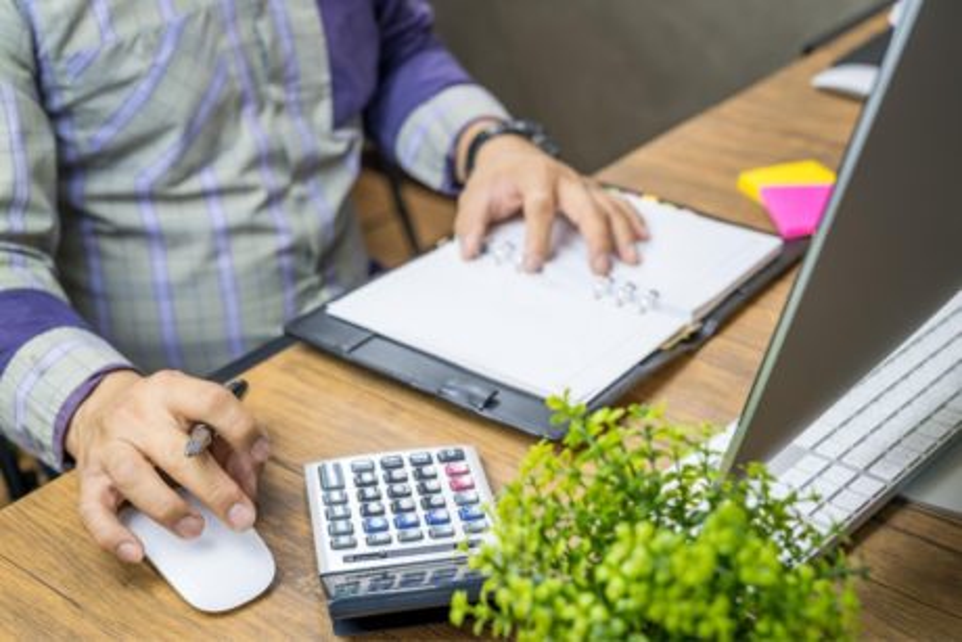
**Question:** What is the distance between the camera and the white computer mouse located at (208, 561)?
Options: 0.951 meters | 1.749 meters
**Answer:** 0.951 meters

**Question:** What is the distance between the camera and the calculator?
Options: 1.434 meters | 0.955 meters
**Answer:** 0.955 meters

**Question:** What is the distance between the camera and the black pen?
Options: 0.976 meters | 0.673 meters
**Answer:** 0.976 meters

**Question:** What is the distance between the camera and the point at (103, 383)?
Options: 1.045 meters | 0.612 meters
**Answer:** 1.045 meters

